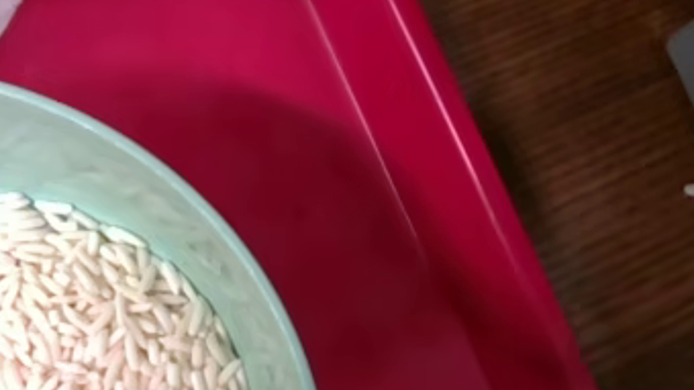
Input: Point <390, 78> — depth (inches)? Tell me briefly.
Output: In this image, the depth of point <390, 78> is roughly 5.0 inches.
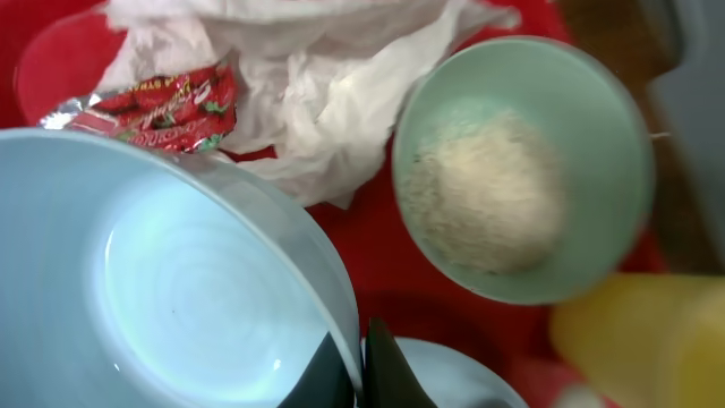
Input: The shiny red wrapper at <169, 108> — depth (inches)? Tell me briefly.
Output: In this image, the depth of the shiny red wrapper at <169, 108> is roughly 6.9 inches.
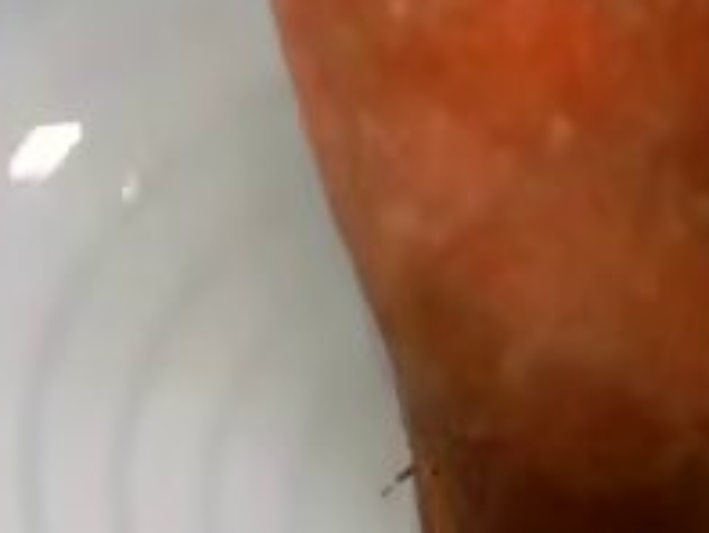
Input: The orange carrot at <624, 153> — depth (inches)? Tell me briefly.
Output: In this image, the depth of the orange carrot at <624, 153> is roughly 2.2 inches.
